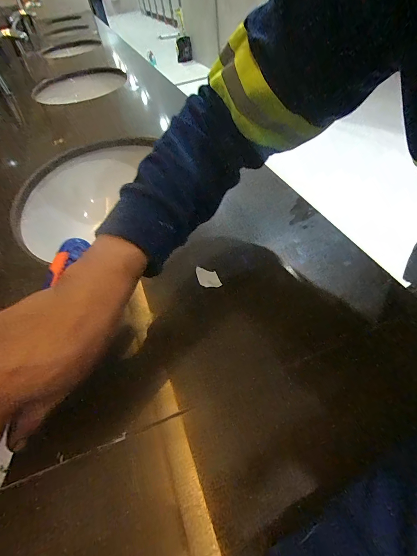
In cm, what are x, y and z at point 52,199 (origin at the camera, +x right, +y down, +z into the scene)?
(-37.2, -18.7, 67.8)

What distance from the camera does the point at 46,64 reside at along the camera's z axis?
5.130 ft

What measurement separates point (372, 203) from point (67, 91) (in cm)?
142.9

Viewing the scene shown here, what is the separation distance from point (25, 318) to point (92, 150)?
60.3 cm

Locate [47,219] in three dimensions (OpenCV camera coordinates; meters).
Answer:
(-0.384, -0.139, 0.677)

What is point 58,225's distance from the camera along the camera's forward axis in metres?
0.701

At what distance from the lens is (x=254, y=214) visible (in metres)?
0.439

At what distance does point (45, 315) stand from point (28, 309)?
0.060 ft

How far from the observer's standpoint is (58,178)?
0.681m

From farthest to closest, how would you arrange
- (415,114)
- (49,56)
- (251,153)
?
(49,56) > (251,153) > (415,114)

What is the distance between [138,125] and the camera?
4.145 feet

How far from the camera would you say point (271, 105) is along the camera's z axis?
255mm

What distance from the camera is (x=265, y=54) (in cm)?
22.9

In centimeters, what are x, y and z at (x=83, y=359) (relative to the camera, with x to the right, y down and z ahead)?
(-9.5, 6.2, 21.6)

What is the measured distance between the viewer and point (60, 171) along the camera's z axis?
68.0 cm

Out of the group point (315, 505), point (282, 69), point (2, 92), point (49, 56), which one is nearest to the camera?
point (315, 505)

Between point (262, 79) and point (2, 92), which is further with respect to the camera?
point (2, 92)

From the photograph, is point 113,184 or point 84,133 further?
point 84,133

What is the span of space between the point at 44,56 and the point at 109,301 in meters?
1.939

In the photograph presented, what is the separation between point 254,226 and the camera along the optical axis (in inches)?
16.48

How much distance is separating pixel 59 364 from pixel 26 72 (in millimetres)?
1932

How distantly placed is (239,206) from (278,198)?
2.63 inches

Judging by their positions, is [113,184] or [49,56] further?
[49,56]
